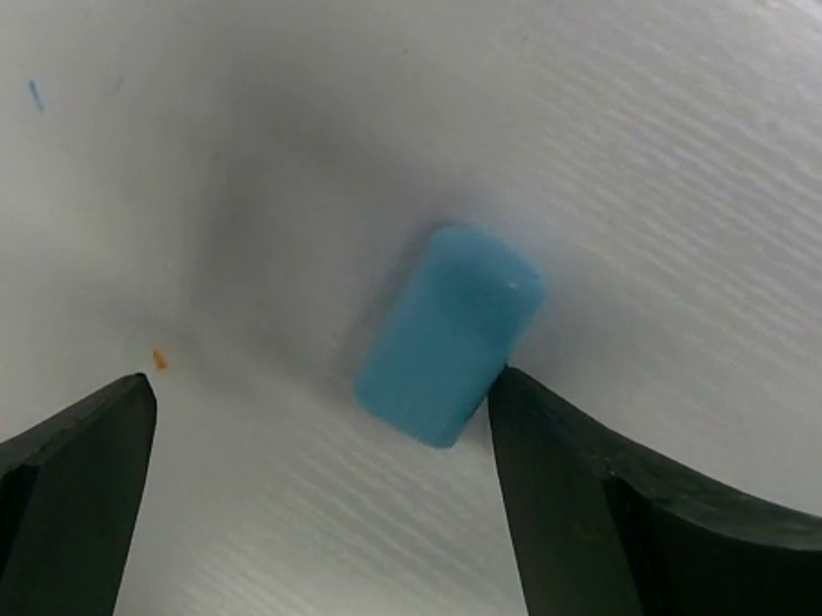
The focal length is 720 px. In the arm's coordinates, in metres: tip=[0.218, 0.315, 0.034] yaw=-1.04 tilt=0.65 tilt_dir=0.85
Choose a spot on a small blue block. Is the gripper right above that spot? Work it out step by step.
Small blue block: pixel (471, 299)
Going straight down, the gripper lands at: (333, 372)
Gap right in the image ≈ 0.029 m
Gap up in the image ≈ 0.019 m
Image right, in the arm's axes = (cos(yaw), sin(yaw)) = (cos(-1.04), sin(-1.04)) = (0.506, -0.862)
Image up, in the arm's axes = (-sin(yaw), cos(yaw)) = (0.862, 0.506)
Move = gap right * image right + gap up * image up = 0.029 * (0.506, -0.862) + 0.019 * (0.862, 0.506) = (0.031, -0.015) m
Goal = tip + move = (0.218, 0.315) + (0.031, -0.015) = (0.249, 0.300) m
Length of the move = sqrt(0.031^2 + (-0.015)^2) = 0.034 m
Lined up (within 0.02 m)? 0.034 >= 0.02, so no
